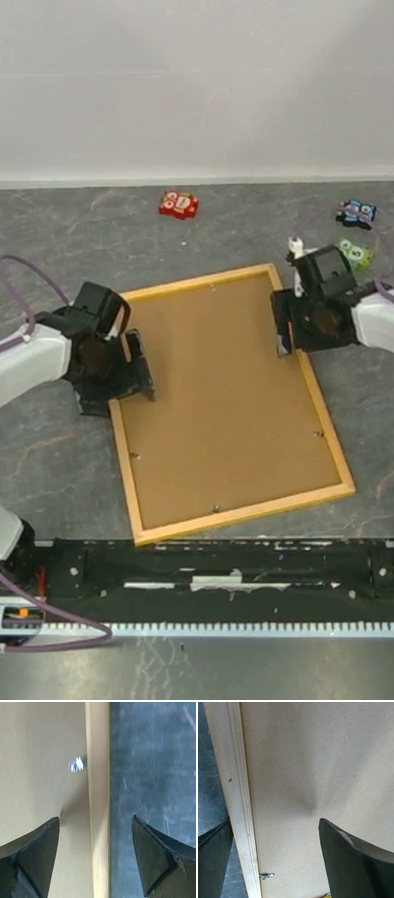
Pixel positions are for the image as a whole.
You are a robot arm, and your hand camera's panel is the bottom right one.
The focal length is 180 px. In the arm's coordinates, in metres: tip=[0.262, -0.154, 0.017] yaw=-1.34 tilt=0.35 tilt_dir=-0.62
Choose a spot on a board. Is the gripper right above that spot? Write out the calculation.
Board: at (346, 763)
Where the gripper would land: (273, 817)
Offset right in the picture ≈ 0.058 m
Offset up in the picture ≈ 0.045 m
Picture right, in the arm's axes = (cos(yaw), sin(yaw)) = (cos(-1.34), sin(-1.34)) = (0.229, -0.973)
Picture up, in the arm's axes = (-sin(yaw), cos(yaw)) = (0.973, 0.229)
Move = offset right × picture right + offset up × picture up = 0.058 × (0.229, -0.973) + 0.045 × (0.973, 0.229) = (0.057, -0.046) m
Target = tip + move = (0.262, -0.154) + (0.057, -0.046) = (0.319, -0.200) m
Distance to move = √(0.057² + (-0.046)²) = 0.073 m
Lined up (within 0.02 m)? 0.073 ≥ 0.02, so no
